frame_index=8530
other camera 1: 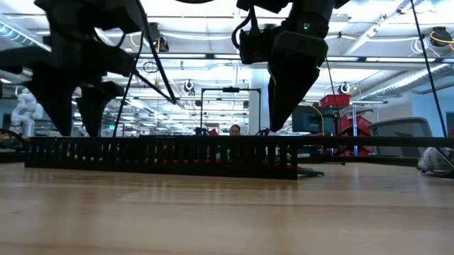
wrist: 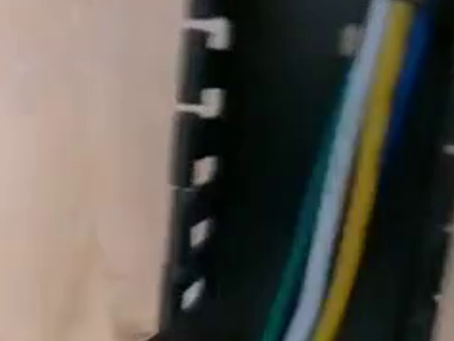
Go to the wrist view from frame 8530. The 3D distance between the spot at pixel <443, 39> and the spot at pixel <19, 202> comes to 114 mm.
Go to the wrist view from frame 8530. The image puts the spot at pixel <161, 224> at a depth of 164 mm.
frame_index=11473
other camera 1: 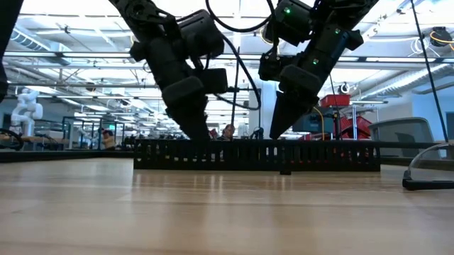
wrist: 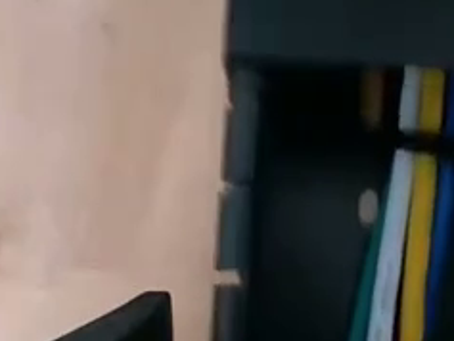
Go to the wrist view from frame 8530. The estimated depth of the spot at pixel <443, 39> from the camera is 141 mm.
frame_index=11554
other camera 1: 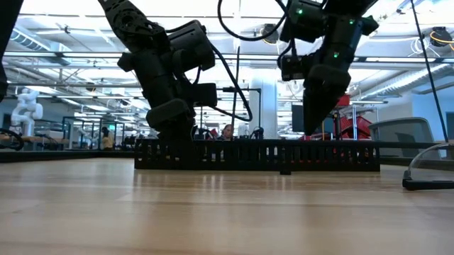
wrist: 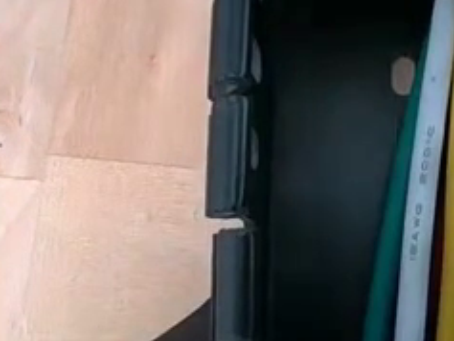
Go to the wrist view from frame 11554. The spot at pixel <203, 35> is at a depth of 122 mm.
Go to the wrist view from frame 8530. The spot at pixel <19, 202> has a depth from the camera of 172 mm.
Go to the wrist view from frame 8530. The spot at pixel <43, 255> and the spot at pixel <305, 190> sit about 72 mm from each other.
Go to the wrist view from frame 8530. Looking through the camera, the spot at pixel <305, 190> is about 151 mm away.
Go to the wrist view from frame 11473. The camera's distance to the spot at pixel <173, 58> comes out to 148 mm.
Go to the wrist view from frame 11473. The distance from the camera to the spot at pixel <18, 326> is 140 mm.
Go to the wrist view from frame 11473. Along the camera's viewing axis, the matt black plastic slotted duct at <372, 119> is 131 mm out.
